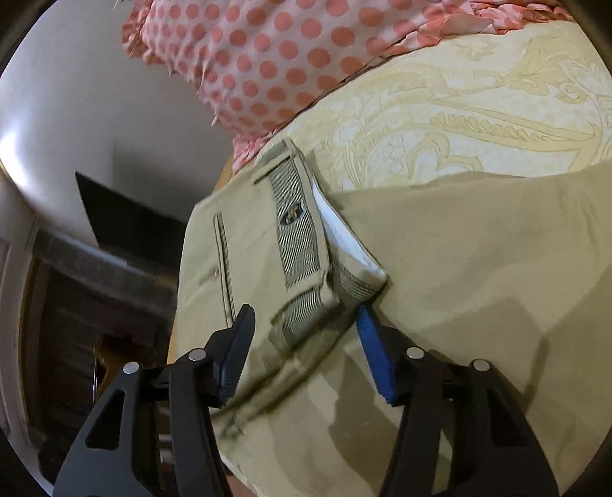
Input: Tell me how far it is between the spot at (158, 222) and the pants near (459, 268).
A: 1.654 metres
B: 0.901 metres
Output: B: 0.901 metres
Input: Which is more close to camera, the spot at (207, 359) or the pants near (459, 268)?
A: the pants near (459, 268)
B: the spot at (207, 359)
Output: B: the spot at (207, 359)
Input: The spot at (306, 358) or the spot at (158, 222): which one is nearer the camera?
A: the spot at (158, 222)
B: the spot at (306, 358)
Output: B: the spot at (306, 358)
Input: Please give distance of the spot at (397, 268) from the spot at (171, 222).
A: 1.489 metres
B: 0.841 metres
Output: B: 0.841 metres
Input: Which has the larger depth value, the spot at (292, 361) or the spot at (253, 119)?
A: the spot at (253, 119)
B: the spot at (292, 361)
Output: A: the spot at (253, 119)
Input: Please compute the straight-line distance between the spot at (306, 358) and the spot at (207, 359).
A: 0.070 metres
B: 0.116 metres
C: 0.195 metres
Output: A: 0.070 metres
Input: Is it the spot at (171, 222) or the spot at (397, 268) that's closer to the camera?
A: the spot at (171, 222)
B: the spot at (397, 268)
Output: B: the spot at (397, 268)
